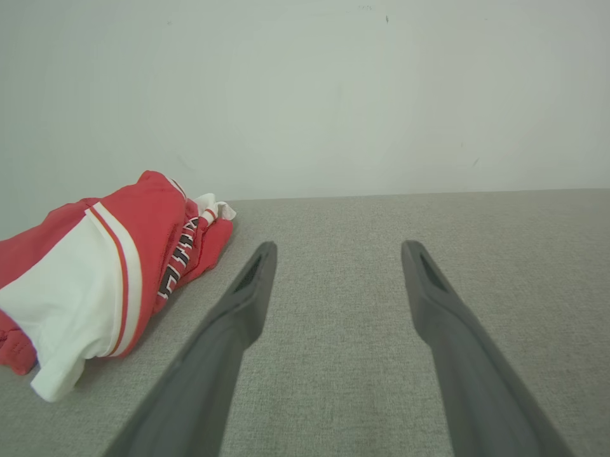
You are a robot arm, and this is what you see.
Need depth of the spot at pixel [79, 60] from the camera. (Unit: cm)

roughly 58.5 centimetres

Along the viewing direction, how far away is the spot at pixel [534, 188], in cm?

roughly 60.4 centimetres

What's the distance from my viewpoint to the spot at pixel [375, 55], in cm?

roughly 53.7 centimetres

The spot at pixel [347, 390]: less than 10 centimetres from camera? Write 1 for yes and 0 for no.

0

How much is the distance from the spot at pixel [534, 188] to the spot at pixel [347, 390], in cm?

roughly 64.2 centimetres

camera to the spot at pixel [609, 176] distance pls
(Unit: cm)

roughly 57.3 centimetres

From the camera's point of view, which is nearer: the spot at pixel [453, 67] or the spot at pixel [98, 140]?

the spot at pixel [453, 67]

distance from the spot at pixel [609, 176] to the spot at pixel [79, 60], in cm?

roughly 106.0 centimetres

